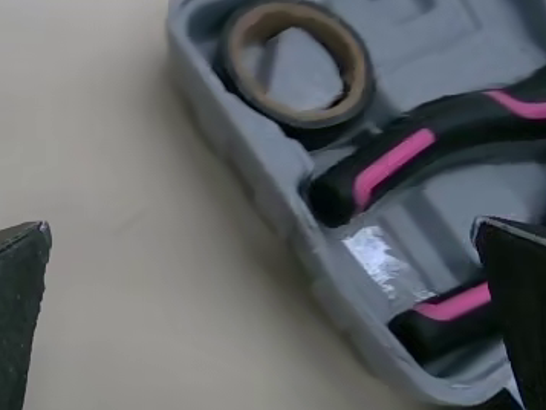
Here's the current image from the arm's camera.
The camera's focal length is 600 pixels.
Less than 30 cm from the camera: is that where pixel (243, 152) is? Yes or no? Yes.
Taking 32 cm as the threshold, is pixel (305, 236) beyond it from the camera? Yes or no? No.
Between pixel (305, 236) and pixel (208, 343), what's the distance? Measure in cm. About 3 cm.
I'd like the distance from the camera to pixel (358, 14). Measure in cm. Close to 17 cm.
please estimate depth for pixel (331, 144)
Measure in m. Pixel (331, 144) sits about 0.15 m away.
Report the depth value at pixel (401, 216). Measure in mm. About 149 mm from the camera.
